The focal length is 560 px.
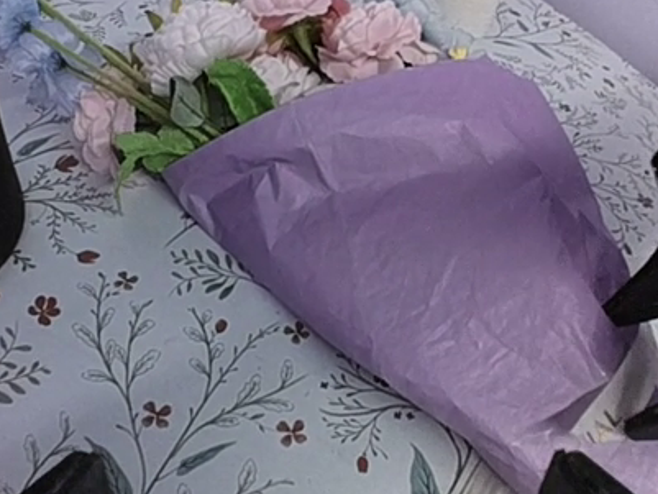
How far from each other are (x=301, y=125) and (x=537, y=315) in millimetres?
142

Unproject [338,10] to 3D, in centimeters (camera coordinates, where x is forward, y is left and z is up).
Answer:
(29.5, -0.6, 13.3)

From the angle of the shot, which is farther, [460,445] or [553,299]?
[460,445]

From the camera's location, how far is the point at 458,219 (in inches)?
9.91

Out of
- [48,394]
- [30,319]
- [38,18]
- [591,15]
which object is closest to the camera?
[48,394]

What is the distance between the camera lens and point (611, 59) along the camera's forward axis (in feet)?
2.049

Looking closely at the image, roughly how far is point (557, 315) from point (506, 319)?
0.023m

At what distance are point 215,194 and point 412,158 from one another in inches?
4.28

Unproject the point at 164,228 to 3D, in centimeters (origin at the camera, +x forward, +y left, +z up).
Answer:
(30.5, 9.2, 1.0)

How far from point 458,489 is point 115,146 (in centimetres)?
25.1

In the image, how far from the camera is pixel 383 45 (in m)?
0.293

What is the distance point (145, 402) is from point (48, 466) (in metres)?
0.054

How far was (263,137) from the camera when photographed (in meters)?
0.272

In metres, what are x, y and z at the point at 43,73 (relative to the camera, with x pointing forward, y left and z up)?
(0.278, 0.162, 0.096)

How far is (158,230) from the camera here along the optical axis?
0.995ft

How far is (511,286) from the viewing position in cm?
23.6

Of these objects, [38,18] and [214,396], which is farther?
[38,18]

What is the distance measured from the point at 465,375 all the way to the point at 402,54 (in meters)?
0.173

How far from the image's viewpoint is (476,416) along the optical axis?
22.8cm

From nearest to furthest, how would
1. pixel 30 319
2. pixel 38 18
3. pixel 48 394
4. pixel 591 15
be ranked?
pixel 48 394, pixel 30 319, pixel 38 18, pixel 591 15

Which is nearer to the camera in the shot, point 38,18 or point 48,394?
point 48,394

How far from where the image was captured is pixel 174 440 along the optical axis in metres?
0.233

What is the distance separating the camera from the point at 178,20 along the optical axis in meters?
0.262
